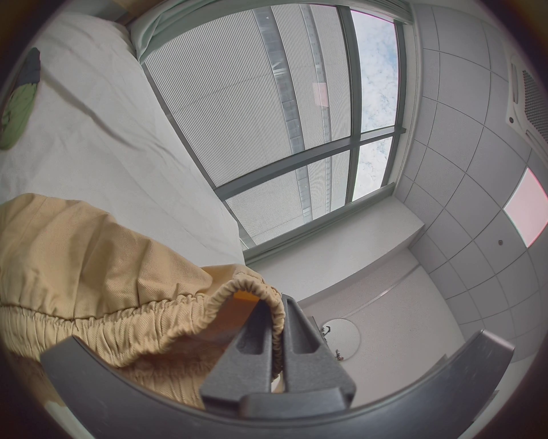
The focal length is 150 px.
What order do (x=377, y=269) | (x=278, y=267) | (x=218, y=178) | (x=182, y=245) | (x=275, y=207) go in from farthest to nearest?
(x=377, y=269)
(x=278, y=267)
(x=275, y=207)
(x=218, y=178)
(x=182, y=245)

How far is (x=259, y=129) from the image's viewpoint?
3.707 ft

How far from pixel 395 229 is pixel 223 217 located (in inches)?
95.63

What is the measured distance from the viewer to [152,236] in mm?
373

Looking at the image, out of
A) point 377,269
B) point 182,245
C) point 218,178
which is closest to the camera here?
point 182,245

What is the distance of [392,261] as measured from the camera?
221.3 cm

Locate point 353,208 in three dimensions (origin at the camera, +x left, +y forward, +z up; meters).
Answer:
(-1.228, 2.103, 0.180)

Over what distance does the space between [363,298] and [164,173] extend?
289.0cm

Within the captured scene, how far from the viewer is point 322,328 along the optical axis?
194.0cm

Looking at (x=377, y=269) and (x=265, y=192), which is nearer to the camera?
(x=265, y=192)

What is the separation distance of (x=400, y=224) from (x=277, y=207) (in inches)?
78.93

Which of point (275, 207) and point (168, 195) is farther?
point (275, 207)

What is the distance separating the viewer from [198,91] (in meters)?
0.75

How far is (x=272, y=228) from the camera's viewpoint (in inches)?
77.33

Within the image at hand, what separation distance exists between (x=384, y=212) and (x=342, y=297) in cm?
156.3

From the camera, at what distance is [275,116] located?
1.09m

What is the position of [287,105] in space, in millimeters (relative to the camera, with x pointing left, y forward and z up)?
(-116, 1051, 961)

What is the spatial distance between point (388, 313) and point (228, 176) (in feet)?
10.02

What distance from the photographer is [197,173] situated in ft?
3.27

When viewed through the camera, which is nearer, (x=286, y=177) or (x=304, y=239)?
(x=286, y=177)

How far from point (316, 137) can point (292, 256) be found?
1.51 meters

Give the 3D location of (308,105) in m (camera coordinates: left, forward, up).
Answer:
(-0.313, 1.095, 1.024)

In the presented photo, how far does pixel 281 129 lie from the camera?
3.936 ft
